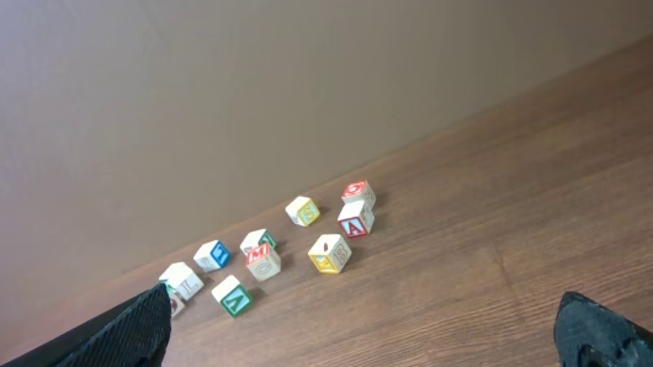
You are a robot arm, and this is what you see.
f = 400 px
If the green-faced cube @ [232, 294] slid steadily rightward across the picture while the white cube @ [330, 251] stayed put, would their side-to-side gap shrink at first?
A: no B: yes
B
After a 90-degree counterclockwise rotation of the image, is the white cube @ [330, 251] positioned below or above the green-faced cube @ [232, 294]?
A: above B: below
A
